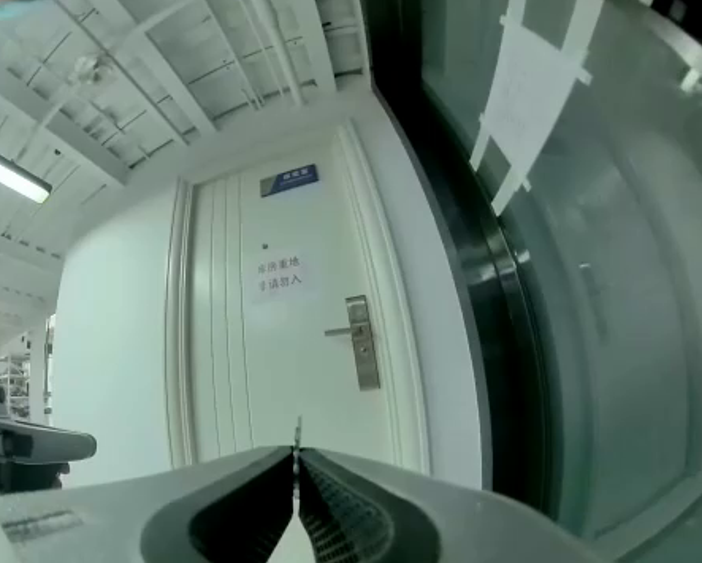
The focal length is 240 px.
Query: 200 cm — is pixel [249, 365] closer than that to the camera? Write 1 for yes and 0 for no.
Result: 1
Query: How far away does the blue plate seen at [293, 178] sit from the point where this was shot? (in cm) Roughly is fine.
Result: ~111 cm
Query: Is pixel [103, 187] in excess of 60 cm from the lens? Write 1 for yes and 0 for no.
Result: 1
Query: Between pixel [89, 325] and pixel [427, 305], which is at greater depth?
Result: pixel [89, 325]
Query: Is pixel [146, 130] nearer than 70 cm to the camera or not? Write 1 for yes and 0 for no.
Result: 0
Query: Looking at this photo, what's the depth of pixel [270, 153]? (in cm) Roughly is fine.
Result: ~116 cm
